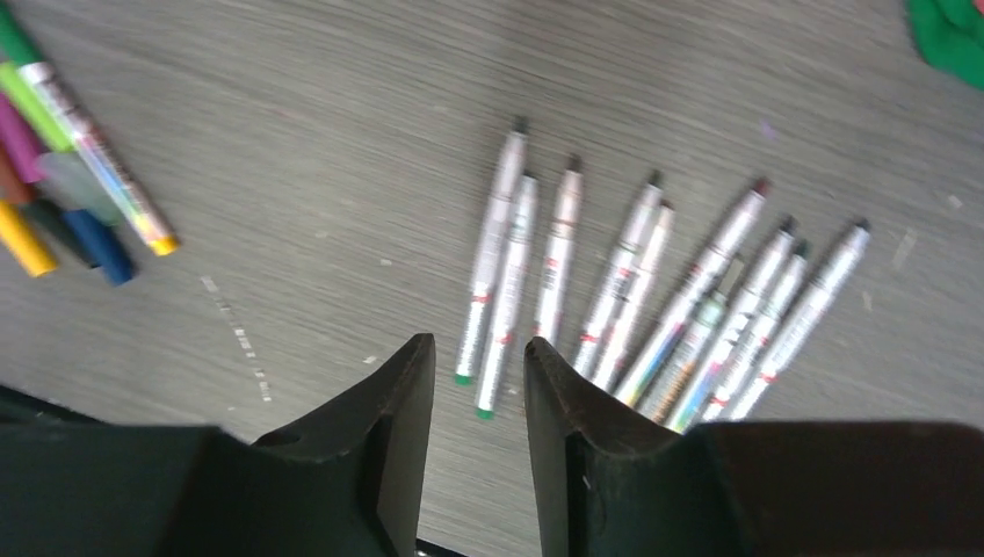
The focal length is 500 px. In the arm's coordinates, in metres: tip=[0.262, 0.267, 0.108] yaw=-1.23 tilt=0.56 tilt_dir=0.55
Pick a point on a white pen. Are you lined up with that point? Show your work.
White pen: at (523, 208)
Spot straight below the gripper: (503, 262)
Gap right in the image: about 0.009 m
Gap up in the image: about 0.025 m
Image right, in the arm's axes = (cos(yaw), sin(yaw)) = (cos(-1.23), sin(-1.23)) = (0.334, -0.942)
Image up, in the arm's axes = (-sin(yaw), cos(yaw)) = (0.942, 0.334)
Move = gap right * image right + gap up * image up = 0.009 * (0.334, -0.942) + 0.025 * (0.942, 0.334) = (0.027, 0.000) m
Goal = tip + move = (0.262, 0.267) + (0.027, 0.000) = (0.289, 0.267) m
Length of the move = sqrt(0.027^2 + 0.000^2) = 0.027 m
Lined up (within 0.02 m)? 0.027 >= 0.02, so no
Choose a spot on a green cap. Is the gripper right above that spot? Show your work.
Green cap: at (26, 55)
Spot straight below the gripper: (503, 262)
Gap right in the image: about -0.217 m
Gap up in the image: about 0.092 m
Image right, in the arm's axes = (cos(yaw), sin(yaw)) = (cos(-1.23), sin(-1.23)) = (0.334, -0.942)
Image up, in the arm's axes = (-sin(yaw), cos(yaw)) = (0.942, 0.334)
Move = gap right * image right + gap up * image up = -0.217 * (0.334, -0.942) + 0.092 * (0.942, 0.334) = (0.014, 0.235) m
Goal = tip + move = (0.262, 0.267) + (0.014, 0.235) = (0.276, 0.502) m
Length of the move = sqrt(0.014^2 + 0.235^2) = 0.235 m
Lined up (within 0.02 m)? 0.235 >= 0.02, so no
